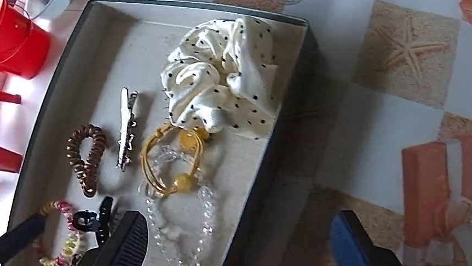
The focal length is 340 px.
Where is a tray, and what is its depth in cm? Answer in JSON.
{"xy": [124, 40], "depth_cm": 28.8}
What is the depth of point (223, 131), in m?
0.228
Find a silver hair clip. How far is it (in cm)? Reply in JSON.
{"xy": [126, 136], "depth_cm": 25.0}
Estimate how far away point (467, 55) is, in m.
0.175
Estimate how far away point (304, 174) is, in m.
0.204
